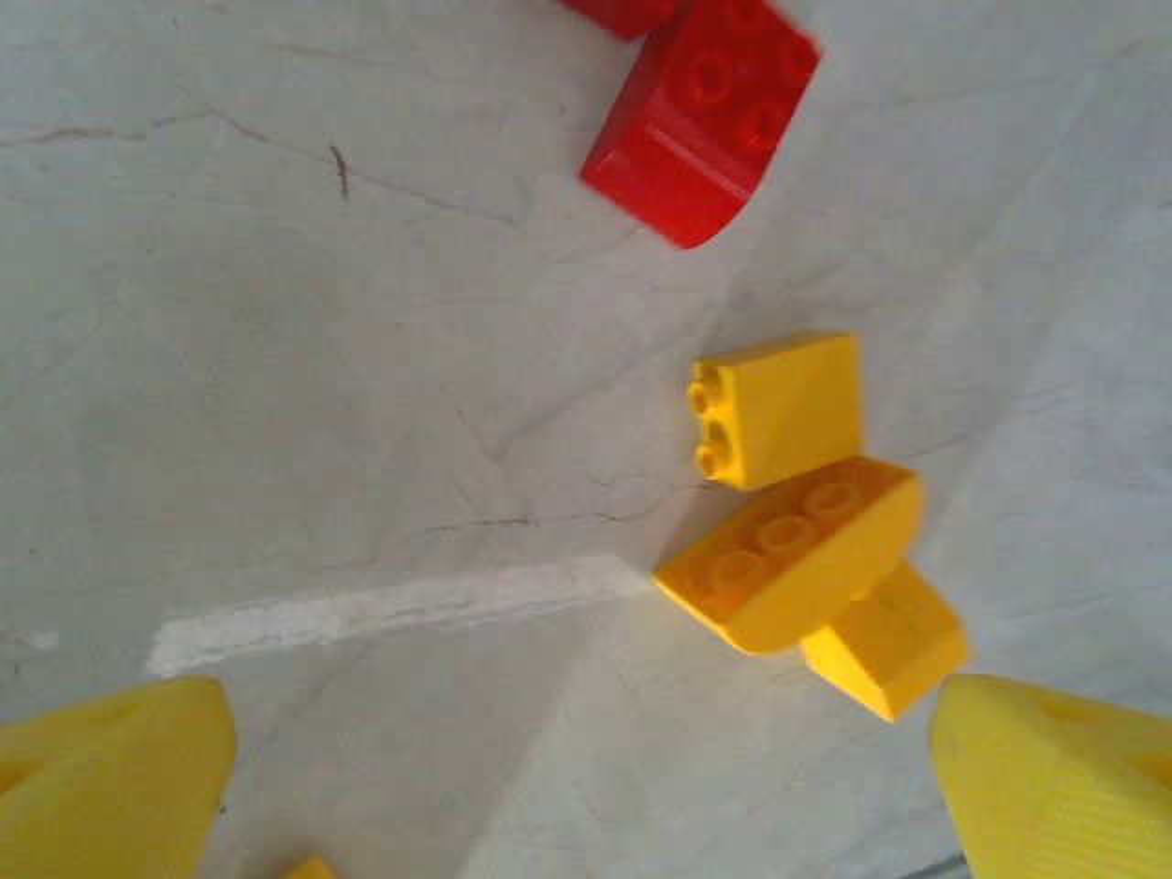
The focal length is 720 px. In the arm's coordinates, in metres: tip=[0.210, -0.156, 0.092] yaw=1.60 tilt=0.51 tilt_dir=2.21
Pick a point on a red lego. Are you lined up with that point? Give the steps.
Red lego: at (705, 114)
Spot straight below the gripper: (436, 546)
Offset right in the picture ≈ 0.053 m
Offset up in the picture ≈ 0.091 m
Picture right, in the arm's axes = (cos(yaw), sin(yaw)) = (cos(1.60), sin(1.60)) = (-0.029, 1.000)
Picture up, in the arm's axes = (-sin(yaw), cos(yaw)) = (-1.000, -0.029)
Move = offset right * picture right + offset up * picture up = 0.053 * (-0.029, 1.000) + 0.091 * (-1.000, -0.029) = (-0.093, 0.050) m
Target = tip + move = (0.210, -0.156) + (-0.093, 0.050) = (0.117, -0.106) m
Distance to move = sqrt((-0.093)^2 + 0.050^2) = 0.106 m
Lined up (within 0.02 m)? 0.106 >= 0.02, so no
